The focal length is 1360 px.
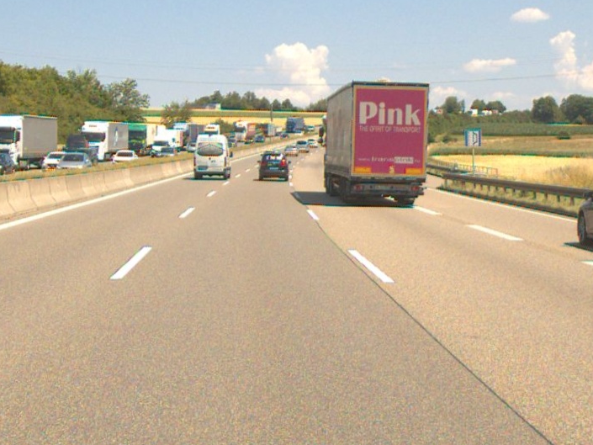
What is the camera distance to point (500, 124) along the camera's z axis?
70.0 m

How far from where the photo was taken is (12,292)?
50.9 feet

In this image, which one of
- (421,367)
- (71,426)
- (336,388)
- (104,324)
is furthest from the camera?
(104,324)

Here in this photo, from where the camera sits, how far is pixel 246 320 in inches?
527

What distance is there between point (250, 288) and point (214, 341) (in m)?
4.79

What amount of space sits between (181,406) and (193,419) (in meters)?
0.38

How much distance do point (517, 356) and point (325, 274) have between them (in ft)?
25.4

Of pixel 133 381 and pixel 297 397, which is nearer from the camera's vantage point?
pixel 297 397

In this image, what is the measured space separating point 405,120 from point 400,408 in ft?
118

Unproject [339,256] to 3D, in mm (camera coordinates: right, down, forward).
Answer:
(691, 525, 21877)

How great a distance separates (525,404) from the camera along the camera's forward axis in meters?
8.88

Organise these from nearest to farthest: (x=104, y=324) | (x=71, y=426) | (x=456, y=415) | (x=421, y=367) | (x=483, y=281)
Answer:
(x=71, y=426) < (x=456, y=415) < (x=421, y=367) < (x=104, y=324) < (x=483, y=281)

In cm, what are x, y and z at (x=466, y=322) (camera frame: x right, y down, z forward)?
(165, 93, 1330)

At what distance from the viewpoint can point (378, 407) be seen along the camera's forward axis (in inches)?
343

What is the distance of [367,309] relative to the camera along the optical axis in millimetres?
14312

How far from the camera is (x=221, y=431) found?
768 centimetres

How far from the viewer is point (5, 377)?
9.49m

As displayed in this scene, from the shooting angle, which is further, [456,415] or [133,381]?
[133,381]

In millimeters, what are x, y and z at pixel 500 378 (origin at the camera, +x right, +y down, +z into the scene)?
(1468, 1073, 9908)

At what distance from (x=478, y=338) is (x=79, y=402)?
4.60 m

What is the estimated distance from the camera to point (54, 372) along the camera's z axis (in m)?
9.74

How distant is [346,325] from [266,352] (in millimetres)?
2190

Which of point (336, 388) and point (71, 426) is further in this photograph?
point (336, 388)
